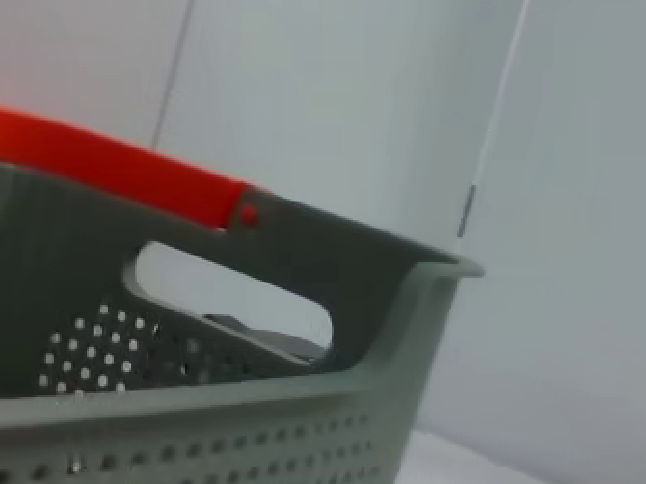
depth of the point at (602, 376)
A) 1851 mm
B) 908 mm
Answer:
B) 908 mm
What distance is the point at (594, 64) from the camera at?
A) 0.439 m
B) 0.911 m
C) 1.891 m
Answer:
B) 0.911 m
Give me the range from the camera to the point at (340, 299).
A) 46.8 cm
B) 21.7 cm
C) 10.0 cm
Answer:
A) 46.8 cm
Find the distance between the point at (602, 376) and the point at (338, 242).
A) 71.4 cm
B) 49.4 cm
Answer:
B) 49.4 cm
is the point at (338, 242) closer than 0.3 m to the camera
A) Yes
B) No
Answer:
B) No
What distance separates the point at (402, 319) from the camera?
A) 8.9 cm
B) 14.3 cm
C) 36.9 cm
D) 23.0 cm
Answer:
C) 36.9 cm
